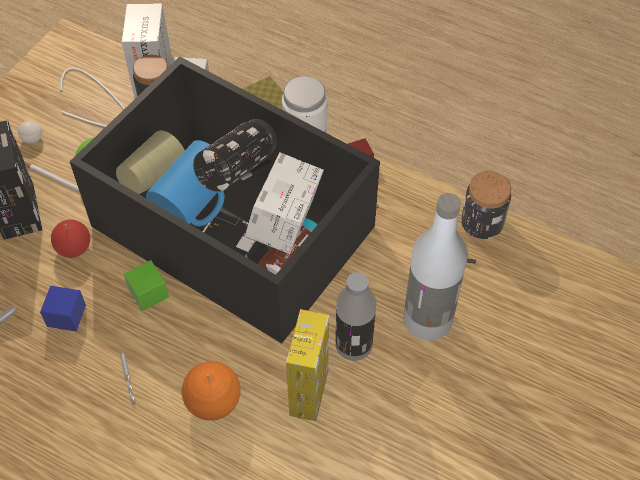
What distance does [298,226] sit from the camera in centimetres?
143.2

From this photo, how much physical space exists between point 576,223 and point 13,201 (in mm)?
1419

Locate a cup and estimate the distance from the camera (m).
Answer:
(149, 162), 1.532 m

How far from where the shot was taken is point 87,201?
60.45 inches

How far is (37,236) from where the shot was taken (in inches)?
62.88

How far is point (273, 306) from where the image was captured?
1.40 meters

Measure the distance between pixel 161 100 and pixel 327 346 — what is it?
1.631ft

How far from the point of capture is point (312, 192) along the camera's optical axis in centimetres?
146.9

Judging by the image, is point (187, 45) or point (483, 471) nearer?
point (483, 471)

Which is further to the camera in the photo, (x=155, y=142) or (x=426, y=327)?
(x=155, y=142)

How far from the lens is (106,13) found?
2.83 meters

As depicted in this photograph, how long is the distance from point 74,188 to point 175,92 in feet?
0.77

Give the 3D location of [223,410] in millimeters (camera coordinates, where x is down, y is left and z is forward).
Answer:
(237, 134, 1375)

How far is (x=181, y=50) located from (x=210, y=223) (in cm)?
129.9

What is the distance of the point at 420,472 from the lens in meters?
1.38

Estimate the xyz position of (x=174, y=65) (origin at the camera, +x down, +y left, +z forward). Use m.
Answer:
(-0.278, 0.232, 1.572)

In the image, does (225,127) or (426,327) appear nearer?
(426,327)

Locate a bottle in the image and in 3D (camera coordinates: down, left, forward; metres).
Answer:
[355,318], at (0.109, -0.049, 1.367)

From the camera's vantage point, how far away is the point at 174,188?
4.842 ft
